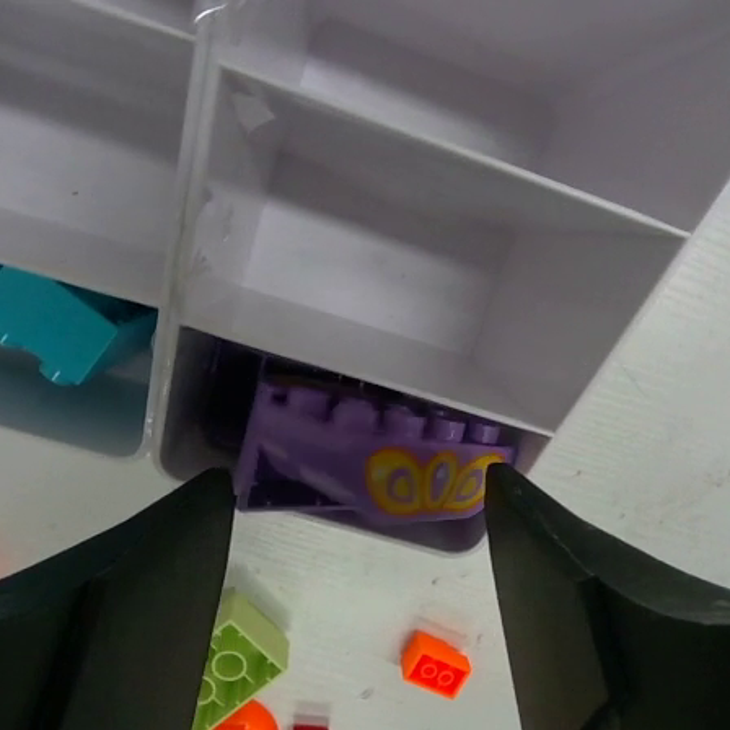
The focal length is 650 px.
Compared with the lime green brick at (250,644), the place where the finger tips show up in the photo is higher.
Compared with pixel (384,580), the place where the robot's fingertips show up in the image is higher.
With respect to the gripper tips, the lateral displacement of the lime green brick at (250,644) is 0.04 m to the left.
